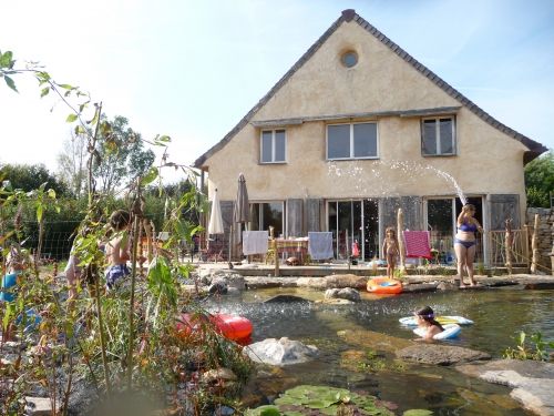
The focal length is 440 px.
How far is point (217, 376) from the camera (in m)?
3.196
